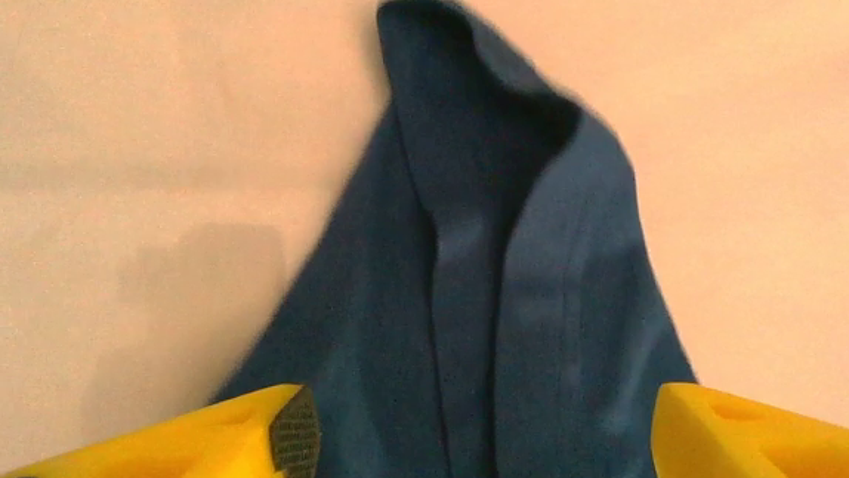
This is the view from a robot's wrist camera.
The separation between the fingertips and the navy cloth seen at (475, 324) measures 53 mm.
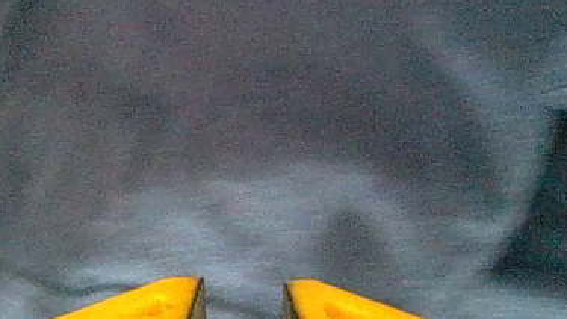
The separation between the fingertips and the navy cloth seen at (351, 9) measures 80 mm.
